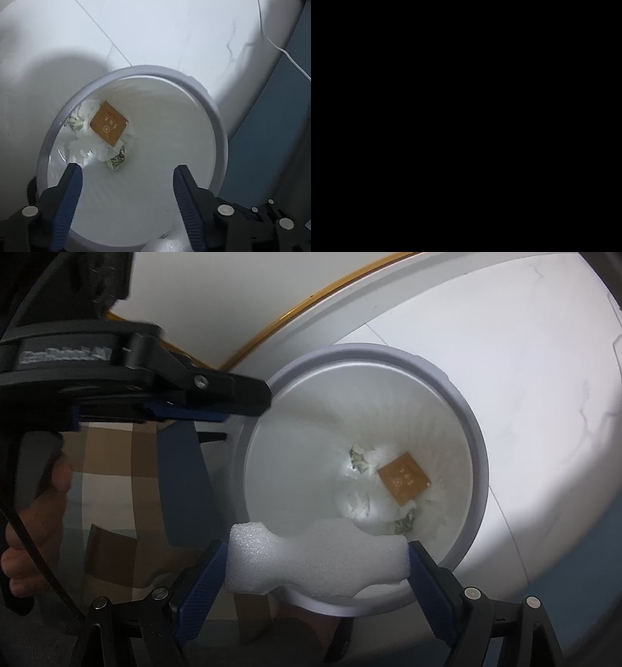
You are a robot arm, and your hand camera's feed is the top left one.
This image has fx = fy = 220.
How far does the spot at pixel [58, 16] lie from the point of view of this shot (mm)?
339 millimetres.
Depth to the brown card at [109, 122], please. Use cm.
37.0 centimetres.
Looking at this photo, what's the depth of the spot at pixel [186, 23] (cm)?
48.2 centimetres.
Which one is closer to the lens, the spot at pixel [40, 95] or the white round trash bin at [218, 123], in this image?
The white round trash bin at [218, 123].
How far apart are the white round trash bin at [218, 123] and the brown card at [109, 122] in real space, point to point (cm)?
20.3 centimetres.
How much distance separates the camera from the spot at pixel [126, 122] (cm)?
37.8 centimetres.
